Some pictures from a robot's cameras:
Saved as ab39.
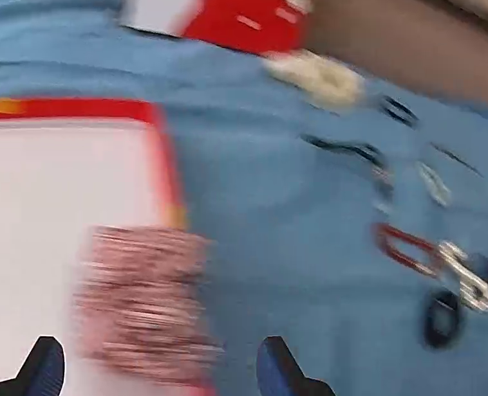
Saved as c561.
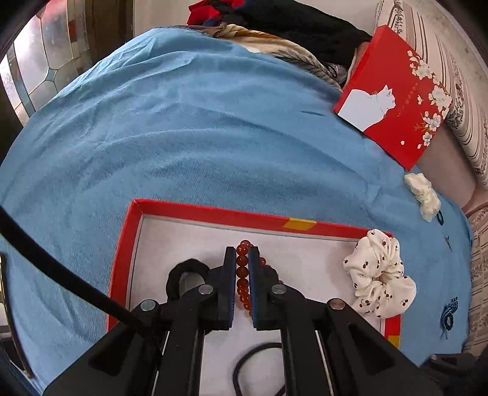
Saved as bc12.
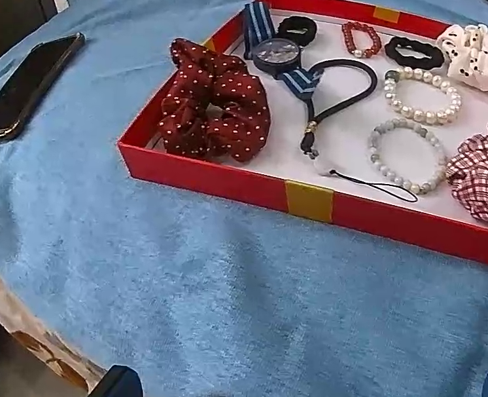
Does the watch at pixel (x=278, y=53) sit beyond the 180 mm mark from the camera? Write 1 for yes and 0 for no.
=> 1
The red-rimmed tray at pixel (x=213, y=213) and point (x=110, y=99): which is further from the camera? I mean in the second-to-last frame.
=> point (x=110, y=99)
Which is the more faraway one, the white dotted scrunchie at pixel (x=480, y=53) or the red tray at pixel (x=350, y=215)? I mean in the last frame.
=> The white dotted scrunchie is further away.
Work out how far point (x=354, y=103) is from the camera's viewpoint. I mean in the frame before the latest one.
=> Close to 255 mm.
